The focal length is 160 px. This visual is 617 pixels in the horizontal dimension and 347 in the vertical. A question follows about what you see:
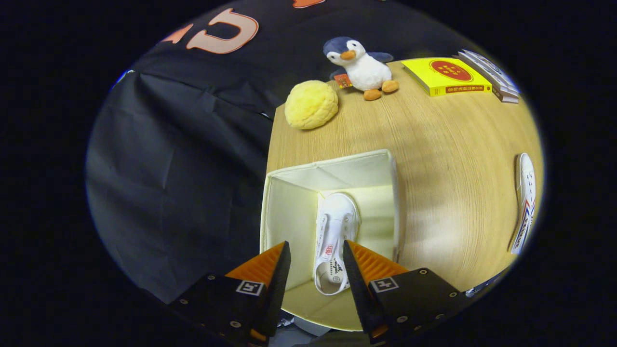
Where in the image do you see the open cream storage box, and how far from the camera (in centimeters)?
[294,211], 28.2 centimeters

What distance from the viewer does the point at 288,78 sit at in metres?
0.610

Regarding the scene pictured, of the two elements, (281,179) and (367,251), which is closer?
(367,251)

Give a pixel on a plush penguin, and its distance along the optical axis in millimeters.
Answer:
(364, 65), 270 millimeters

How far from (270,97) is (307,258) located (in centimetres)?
89.5

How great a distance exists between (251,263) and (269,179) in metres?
0.161

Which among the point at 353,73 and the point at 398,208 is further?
the point at 353,73

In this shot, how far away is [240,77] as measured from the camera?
1.855 feet

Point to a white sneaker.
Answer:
[333,231]

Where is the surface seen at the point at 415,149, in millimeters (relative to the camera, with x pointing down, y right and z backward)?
(-72, 210, -277)

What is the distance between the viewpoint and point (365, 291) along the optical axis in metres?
0.066

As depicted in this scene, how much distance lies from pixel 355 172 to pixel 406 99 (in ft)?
0.985

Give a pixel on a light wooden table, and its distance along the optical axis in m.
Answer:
(449, 193), 0.216 m

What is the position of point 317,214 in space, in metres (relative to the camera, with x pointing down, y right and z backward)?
(0.088, 0.007, -0.342)

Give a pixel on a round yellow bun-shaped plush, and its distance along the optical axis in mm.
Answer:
(311,104), 348 mm

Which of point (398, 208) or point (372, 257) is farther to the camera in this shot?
point (398, 208)

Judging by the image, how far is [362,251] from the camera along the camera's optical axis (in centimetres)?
11.9

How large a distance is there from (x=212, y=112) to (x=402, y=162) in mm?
881

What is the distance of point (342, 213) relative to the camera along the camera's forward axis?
11.51 inches

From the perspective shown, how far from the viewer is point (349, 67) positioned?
28.9 centimetres

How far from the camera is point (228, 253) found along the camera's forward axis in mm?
654

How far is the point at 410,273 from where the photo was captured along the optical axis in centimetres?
6.6

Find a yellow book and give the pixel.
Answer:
(445,76)
